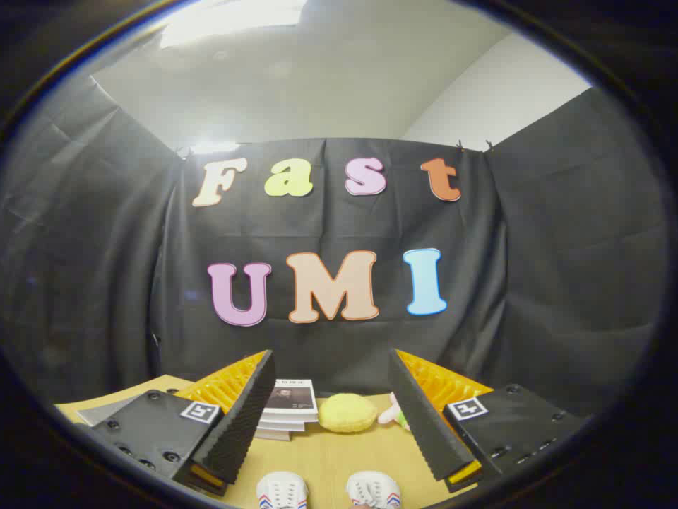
For this image, determine the depth of the yellow plush toy at column 347, row 412. (Unit: centimeters) Number only.
47.3
what depth is pixel column 392, row 163 at
(Unit: centimeters) Number only.
110.4
Find the depth of pixel column 483, row 183. (Unit: centimeters) Number only.
104.7
How far back from the lens is pixel column 456, row 238 in centimeters? Number only.
98.5
Which one is less deep in the scene, pixel column 501, row 320 or pixel column 227, row 182?
pixel column 501, row 320
depth of pixel column 390, row 182
(Unit: centimeters) Number only.
107.0
How far off is pixel column 299, row 153 from whoever took this picture in centimeters? Number only.
111.8
What's the length of the vector from the yellow plush toy at column 347, row 412 to pixel column 392, row 163 in centimeters? Number only.
122.4
